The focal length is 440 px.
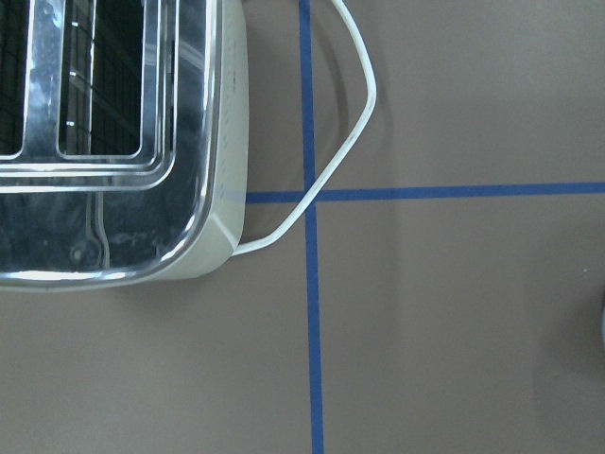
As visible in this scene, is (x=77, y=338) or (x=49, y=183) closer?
(x=49, y=183)

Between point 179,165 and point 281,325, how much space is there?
21.1 cm

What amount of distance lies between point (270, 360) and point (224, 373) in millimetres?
40

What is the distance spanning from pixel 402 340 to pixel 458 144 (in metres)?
0.183

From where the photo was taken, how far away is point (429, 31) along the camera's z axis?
0.404m

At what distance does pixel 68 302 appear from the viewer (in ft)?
1.227

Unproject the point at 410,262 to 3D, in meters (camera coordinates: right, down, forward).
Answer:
(0.095, 0.030, 0.386)

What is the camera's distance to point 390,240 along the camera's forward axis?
38.7 centimetres

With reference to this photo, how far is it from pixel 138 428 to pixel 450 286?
0.292 m

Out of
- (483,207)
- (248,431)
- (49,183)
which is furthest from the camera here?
(483,207)

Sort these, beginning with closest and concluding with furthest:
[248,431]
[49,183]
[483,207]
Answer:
[49,183]
[248,431]
[483,207]

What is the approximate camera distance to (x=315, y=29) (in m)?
0.401

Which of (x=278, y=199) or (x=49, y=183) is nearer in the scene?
(x=49, y=183)

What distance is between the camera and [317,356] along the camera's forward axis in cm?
37.6

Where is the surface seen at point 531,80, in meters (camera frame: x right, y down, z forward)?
(0.212, -0.137, 0.404)

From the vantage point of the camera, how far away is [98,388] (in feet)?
1.207

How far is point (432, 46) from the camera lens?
403 millimetres

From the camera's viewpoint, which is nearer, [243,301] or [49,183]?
[49,183]

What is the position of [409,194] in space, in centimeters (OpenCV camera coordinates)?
(9.6, -3.1, 39.1)

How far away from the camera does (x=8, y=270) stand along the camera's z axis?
0.196 metres

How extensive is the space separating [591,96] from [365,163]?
8.70 inches

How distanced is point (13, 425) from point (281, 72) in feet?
1.241

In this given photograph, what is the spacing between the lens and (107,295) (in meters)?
0.376
